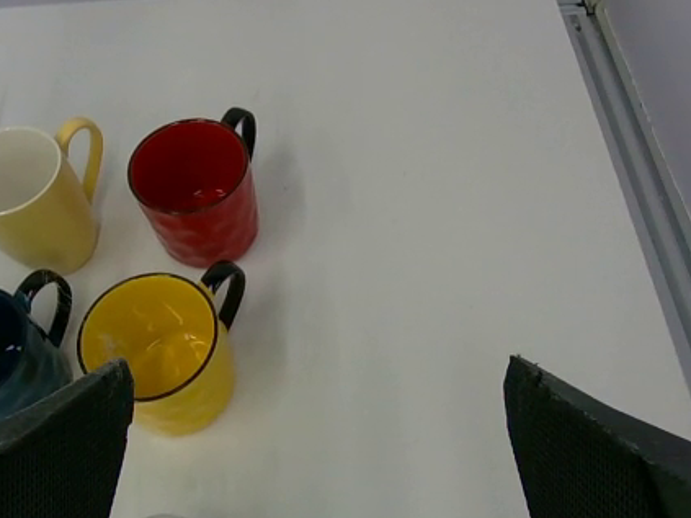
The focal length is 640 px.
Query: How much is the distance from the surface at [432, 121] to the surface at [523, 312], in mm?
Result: 205mm.
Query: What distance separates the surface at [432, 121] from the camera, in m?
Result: 0.595m.
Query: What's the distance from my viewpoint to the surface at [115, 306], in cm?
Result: 40.9cm.
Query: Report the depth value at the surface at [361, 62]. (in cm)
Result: 63.7cm.
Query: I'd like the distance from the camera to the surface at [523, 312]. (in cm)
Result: 49.0cm.
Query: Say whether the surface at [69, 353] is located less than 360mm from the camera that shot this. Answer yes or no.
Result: No.
